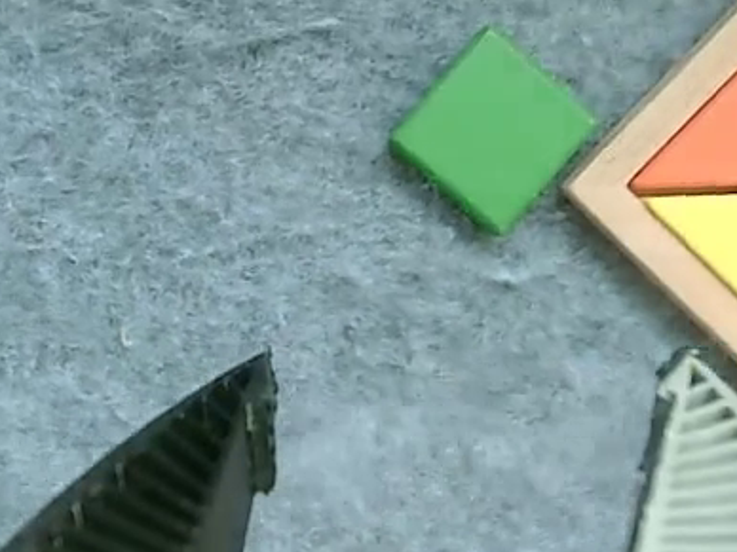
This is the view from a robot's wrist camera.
With an aperture of 0.08 meters, is the gripper too narrow for the green square?
No.
Holding the camera still, in which sideways direction must the green square be moved to be centred in the image?
Left.
